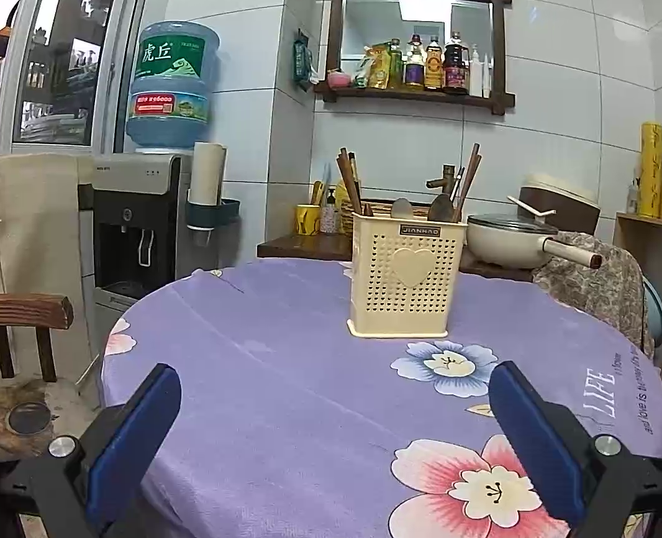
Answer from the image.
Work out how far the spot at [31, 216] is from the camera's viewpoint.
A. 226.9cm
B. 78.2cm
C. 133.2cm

B.

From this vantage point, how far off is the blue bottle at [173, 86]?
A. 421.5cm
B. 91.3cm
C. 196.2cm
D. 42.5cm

B.

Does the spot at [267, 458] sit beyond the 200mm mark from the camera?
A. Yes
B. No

A.

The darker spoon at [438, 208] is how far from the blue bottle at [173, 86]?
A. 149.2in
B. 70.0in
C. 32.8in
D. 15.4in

C.

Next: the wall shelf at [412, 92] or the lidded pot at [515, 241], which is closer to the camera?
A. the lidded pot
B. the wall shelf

A.

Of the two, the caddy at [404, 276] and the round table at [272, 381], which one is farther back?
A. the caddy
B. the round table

A.

